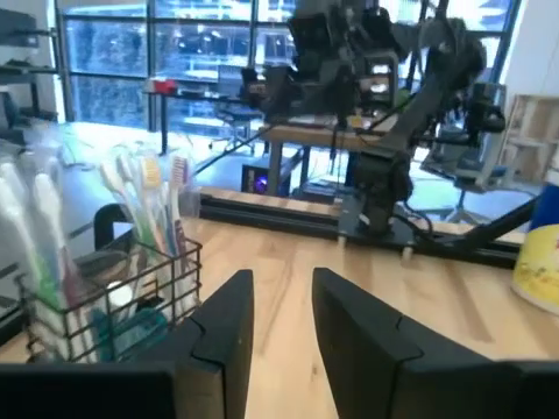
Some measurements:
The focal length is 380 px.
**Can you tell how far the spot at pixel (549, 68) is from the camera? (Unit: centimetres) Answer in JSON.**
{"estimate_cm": 412.1}

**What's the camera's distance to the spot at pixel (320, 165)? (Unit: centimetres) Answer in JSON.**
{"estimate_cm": 339.7}

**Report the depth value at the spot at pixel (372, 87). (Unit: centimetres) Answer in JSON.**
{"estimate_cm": 41.5}

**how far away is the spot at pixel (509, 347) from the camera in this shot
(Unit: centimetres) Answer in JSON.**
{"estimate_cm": 43.4}

